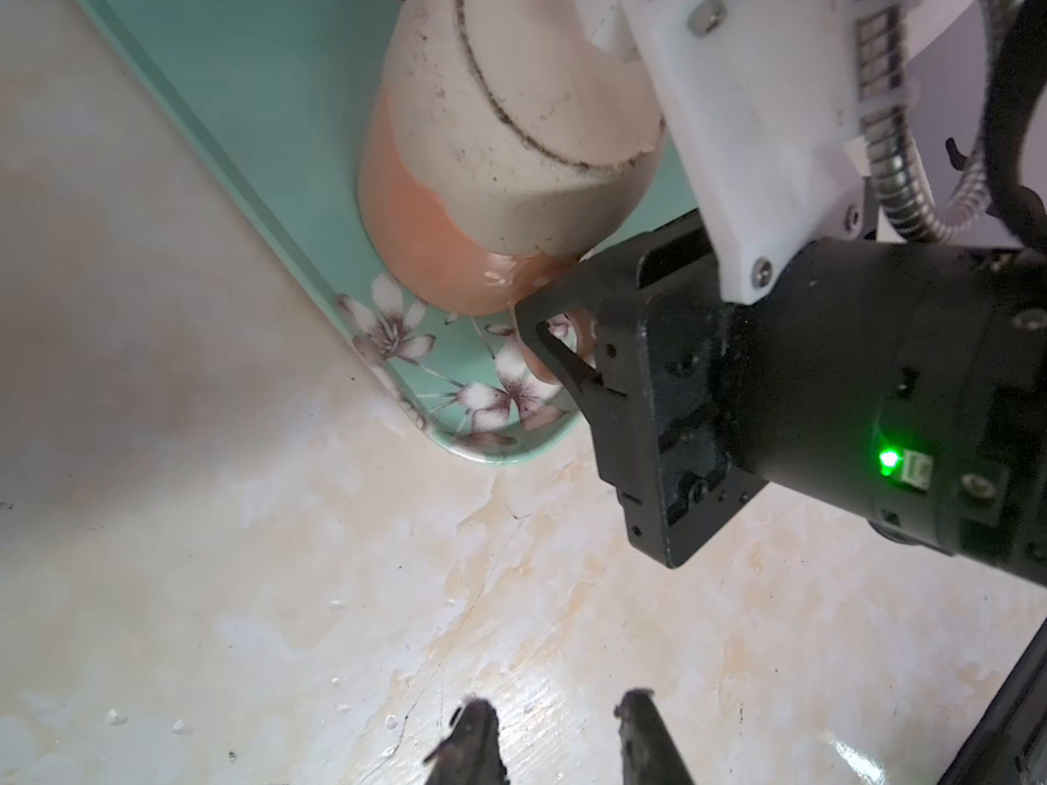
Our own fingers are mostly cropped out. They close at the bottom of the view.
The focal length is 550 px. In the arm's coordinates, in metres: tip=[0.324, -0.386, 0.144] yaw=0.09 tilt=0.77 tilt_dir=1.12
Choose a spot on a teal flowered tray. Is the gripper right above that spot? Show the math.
Teal flowered tray: pixel (251, 36)
Where the gripper would land: (393, 622)
Gap right in the picture ≈ -0.063 m
Gap up in the picture ≈ 0.201 m
Picture right, in the arm's axes = (cos(yaw), sin(yaw)) = (cos(0.09), sin(0.09)) = (0.996, 0.090)
Picture up, in the arm's axes = (-sin(yaw), cos(yaw)) = (-0.090, 0.996)
Move = gap right × picture right + gap up × picture up = -0.063 × (0.996, 0.090) + 0.201 × (-0.090, 0.996) = (-0.081, 0.195) m
Goal = tip + move = (0.324, -0.386) + (-0.081, 0.195) = (0.243, -0.191) m
Distance to move = √((-0.081)² + 0.195²) = 0.211 m
Lined up (within 0.02 m)? 0.211 ≥ 0.02, so no
